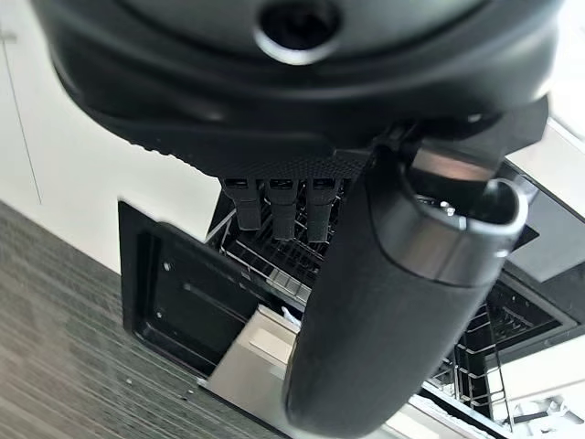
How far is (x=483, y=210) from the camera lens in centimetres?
5.7

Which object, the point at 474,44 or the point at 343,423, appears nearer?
the point at 474,44

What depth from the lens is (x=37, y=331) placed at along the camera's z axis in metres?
0.597

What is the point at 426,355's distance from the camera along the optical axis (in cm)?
6.2

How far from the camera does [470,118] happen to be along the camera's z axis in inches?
1.97

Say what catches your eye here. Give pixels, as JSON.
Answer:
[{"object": "rack", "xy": [274, 265]}]

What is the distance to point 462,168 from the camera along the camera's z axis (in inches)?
2.09

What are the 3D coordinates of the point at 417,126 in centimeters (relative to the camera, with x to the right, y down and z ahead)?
(2.1, -2.0, 5.3)

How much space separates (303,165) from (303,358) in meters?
0.055

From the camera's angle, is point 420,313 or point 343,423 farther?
point 343,423

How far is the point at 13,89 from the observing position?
18.32 inches

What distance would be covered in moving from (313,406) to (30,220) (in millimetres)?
965

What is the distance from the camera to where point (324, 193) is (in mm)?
122

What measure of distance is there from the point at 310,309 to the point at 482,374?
1.698ft

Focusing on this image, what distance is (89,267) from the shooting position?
716 millimetres

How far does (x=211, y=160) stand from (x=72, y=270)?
0.851 metres

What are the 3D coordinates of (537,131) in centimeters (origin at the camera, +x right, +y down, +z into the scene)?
(4.7, -2.0, 5.5)

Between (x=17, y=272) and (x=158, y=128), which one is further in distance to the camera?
(x=17, y=272)
